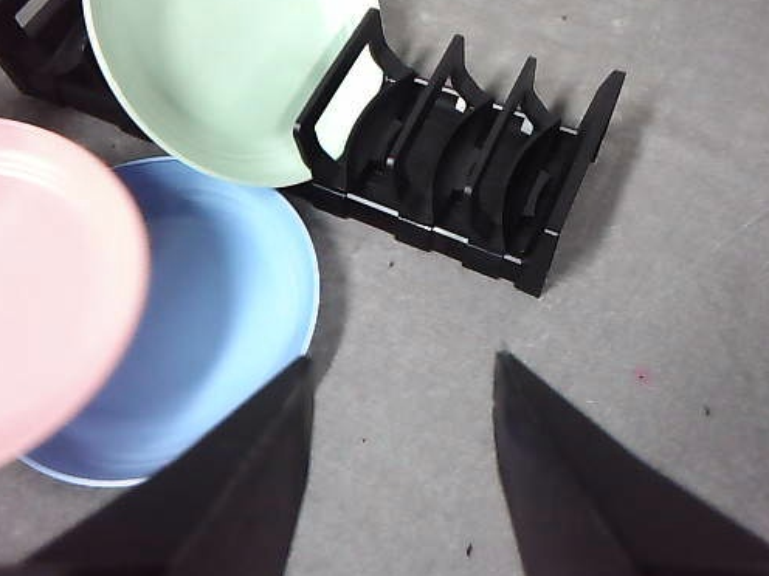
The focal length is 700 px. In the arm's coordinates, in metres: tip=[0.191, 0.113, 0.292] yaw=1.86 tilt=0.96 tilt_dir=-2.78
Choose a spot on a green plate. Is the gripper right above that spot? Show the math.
Green plate: at (225, 13)
Spot straight below the gripper: (454, 568)
Error right in the picture ≈ -0.129 m
Error up in the picture ≈ 0.303 m
Picture right, in the arm's axes = (cos(yaw), sin(yaw)) = (cos(1.86), sin(1.86)) = (-0.285, 0.958)
Picture up, in the arm's axes = (-sin(yaw), cos(yaw)) = (-0.958, -0.285)
Move = error right × picture right + error up × picture up = -0.129 × (-0.285, 0.958) + 0.303 × (-0.958, -0.285) = (-0.254, -0.210) m
Target = tip + move = (0.191, 0.113) + (-0.254, -0.210) = (-0.063, -0.097) m
Length of the move = √((-0.254)² + (-0.210)²) = 0.330 m
Lined up (within 0.02 m)? 0.330 ≥ 0.02, so no
